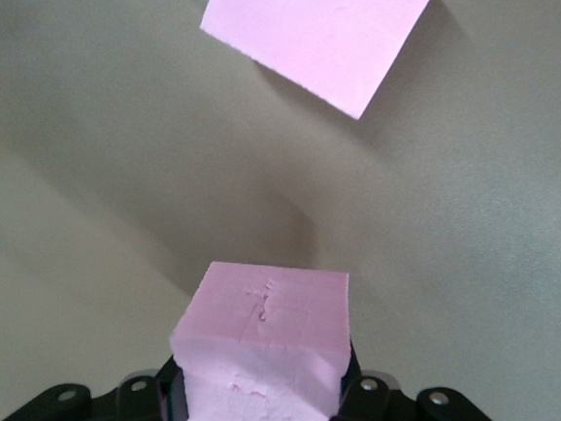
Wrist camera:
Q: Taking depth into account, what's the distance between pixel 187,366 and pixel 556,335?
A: 7.8 in
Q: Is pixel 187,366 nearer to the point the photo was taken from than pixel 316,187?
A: yes
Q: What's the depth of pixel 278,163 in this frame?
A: 7.6 in
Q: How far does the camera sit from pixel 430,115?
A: 6.9 in
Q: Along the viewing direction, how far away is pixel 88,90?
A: 7.8 in
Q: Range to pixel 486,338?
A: 8.1 in
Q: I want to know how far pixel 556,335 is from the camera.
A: 7.8 in
